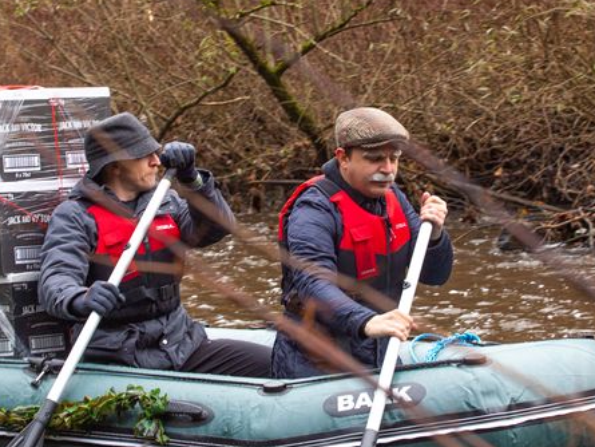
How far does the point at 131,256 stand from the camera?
10.0 metres

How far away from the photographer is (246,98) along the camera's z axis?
2228cm

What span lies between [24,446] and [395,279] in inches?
63.2

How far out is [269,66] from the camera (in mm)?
20937

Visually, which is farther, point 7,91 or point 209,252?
point 209,252

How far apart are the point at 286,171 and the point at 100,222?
13138 mm

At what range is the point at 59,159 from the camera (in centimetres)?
1083

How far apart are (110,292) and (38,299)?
94 cm

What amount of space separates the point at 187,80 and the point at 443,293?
5626 millimetres

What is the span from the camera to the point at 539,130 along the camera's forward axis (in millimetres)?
21035

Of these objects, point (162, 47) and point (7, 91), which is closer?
point (7, 91)

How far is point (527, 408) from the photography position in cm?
956

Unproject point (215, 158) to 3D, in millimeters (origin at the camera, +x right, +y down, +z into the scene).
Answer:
(-744, -591, 24181)

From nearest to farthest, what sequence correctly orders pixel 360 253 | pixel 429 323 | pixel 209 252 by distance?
pixel 360 253
pixel 429 323
pixel 209 252

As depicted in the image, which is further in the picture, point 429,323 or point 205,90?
point 205,90

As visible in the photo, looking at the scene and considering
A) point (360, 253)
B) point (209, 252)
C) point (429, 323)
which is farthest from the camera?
point (209, 252)

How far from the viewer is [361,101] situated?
21.5m

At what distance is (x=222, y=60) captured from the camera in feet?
73.1

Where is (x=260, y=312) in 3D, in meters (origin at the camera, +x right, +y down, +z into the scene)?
(-0.03, 0.08, 2.45)

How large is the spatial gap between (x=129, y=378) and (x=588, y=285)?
7.73 metres

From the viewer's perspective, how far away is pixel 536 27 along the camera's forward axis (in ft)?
67.5

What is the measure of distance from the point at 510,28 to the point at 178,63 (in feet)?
12.0

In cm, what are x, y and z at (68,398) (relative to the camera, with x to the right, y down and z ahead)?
(-87, 66, 1007)
